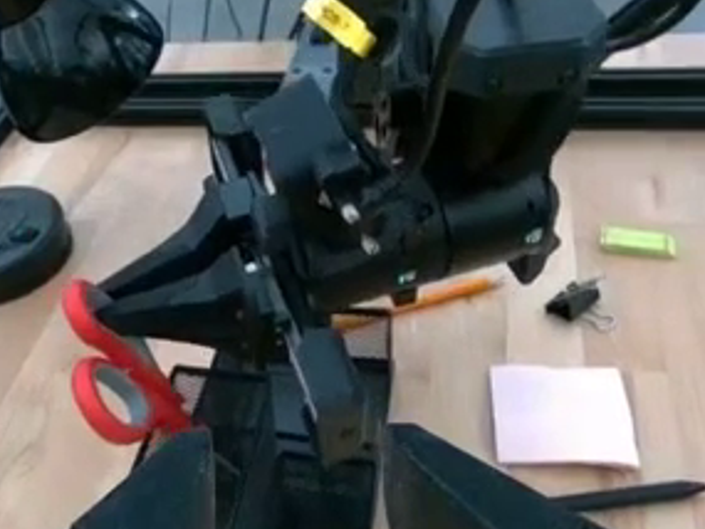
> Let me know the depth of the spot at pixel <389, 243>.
34.4 centimetres.
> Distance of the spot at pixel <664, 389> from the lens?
51.3 centimetres.
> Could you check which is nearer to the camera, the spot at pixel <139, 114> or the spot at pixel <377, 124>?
The spot at pixel <377, 124>.
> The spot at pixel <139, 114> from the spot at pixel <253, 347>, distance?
50.6 centimetres.
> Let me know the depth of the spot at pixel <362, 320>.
53.2 centimetres.
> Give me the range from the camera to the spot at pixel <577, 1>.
31.4 centimetres.
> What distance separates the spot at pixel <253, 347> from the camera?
34.4 centimetres.
